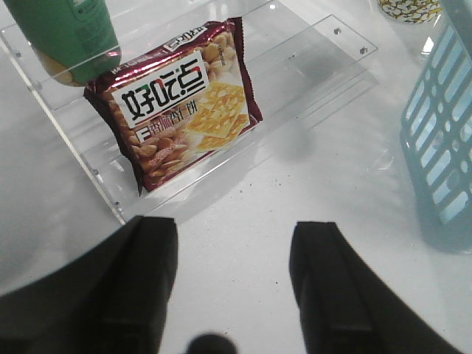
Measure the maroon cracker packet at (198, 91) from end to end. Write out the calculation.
Real size: about 13.5 cm
Edge pixels: (116, 138), (245, 65)
Size in pixels = sqrt((245 - 116)^2 + (138 - 65)^2) = 148 px
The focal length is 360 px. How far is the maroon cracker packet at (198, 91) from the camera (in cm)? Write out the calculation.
Depth = focal length * real size / size in pixels = 360 * 13.5 / 148 = 32.8 cm
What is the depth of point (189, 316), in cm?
30.9
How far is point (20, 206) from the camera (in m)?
0.360
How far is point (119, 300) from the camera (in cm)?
7.9
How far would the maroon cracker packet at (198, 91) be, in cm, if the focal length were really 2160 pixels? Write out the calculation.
Depth = focal length * real size / size in pixels = 2160 * 13.5 / 148 = 197.0 cm
